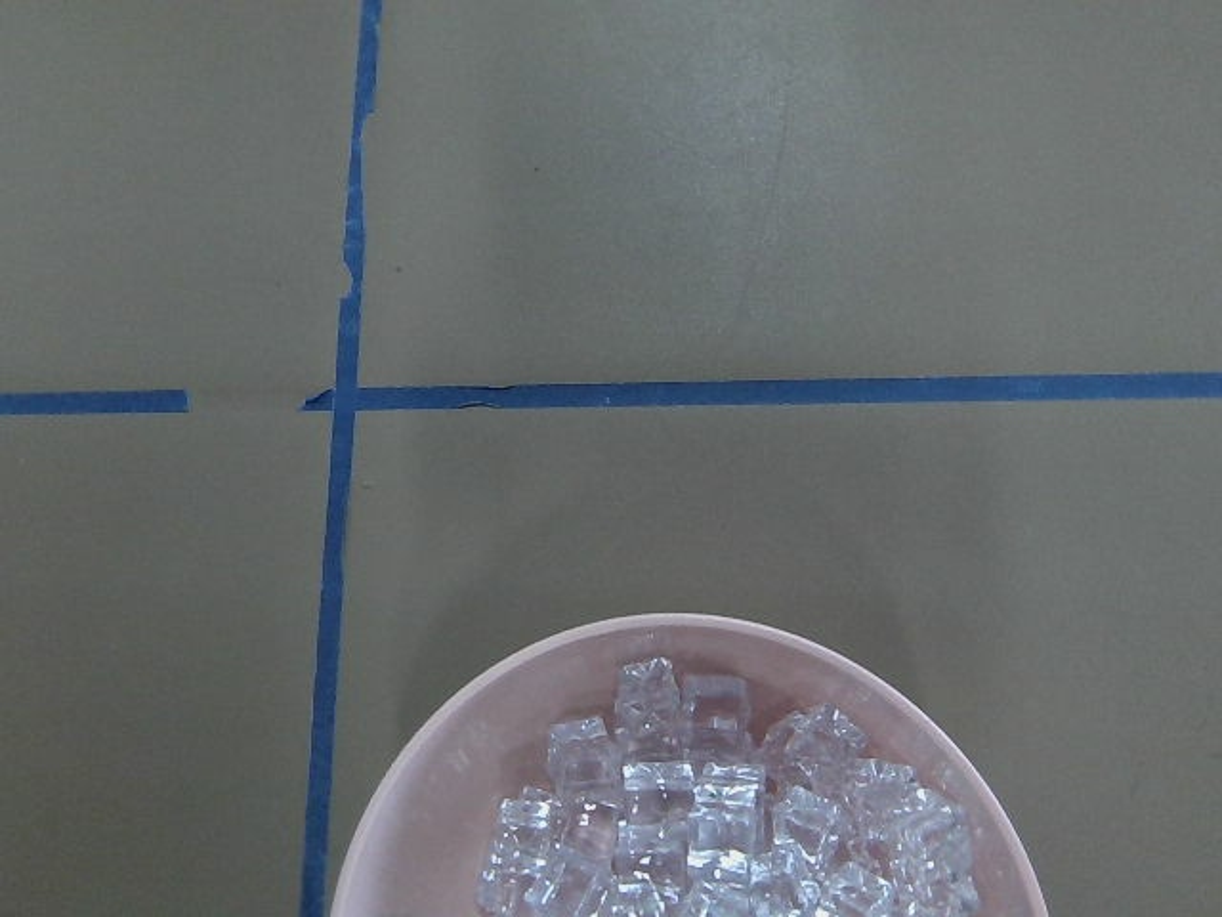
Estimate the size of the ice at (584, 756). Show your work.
Physical size ≈ 2.6 cm
Edges: (584, 719), (584, 795)
Size in the image = 795 - 719 = 76 px
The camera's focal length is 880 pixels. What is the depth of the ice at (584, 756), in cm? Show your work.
Distance from the camera = focal length · physical size / size in the image = 880 · 2.6 / 76 = 30.1 cm
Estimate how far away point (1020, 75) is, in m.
0.375
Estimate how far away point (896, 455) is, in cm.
35.6
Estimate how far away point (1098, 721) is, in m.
0.334
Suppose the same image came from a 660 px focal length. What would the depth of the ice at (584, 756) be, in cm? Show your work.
Distance from the camera = focal length · physical size / size in the image = 660 · 2.6 / 76 = 22.6 cm
